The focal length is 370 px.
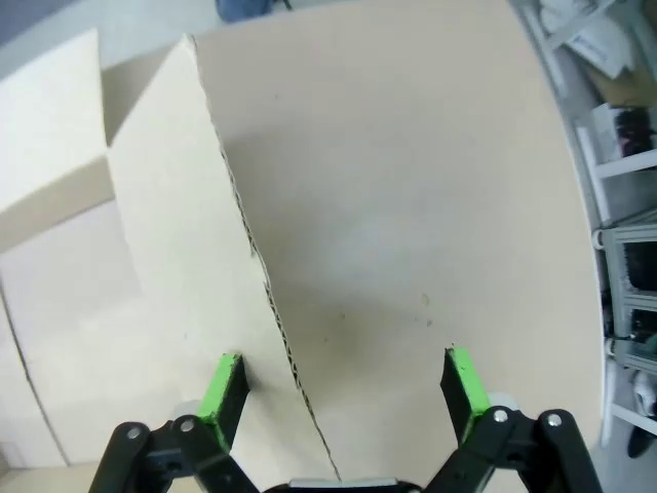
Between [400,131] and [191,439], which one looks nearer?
[191,439]

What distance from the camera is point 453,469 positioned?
7.4 centimetres

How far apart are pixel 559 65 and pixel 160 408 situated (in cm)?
153.2

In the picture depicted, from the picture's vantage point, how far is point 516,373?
310mm

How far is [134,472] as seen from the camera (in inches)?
3.04

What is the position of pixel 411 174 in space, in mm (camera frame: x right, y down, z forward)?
(77, -74, 315)

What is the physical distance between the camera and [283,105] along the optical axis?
1.048 feet

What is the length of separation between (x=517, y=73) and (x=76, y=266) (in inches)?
18.86

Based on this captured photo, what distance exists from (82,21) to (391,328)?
1.686 metres

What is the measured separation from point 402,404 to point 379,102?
0.272 m

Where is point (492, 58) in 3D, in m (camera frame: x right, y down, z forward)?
(0.173, -0.205, 0.317)

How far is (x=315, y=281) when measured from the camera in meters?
0.314

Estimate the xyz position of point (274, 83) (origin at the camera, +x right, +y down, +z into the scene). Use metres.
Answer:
(-0.045, -0.163, 0.321)

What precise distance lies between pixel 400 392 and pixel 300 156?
0.225 meters

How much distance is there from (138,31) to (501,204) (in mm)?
1396

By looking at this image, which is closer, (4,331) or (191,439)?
(191,439)

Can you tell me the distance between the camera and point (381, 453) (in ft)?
1.017

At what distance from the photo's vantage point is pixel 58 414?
302mm

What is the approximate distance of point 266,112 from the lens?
1.048 feet

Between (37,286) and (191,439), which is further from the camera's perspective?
(37,286)

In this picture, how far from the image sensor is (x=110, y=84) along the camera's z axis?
1.020ft
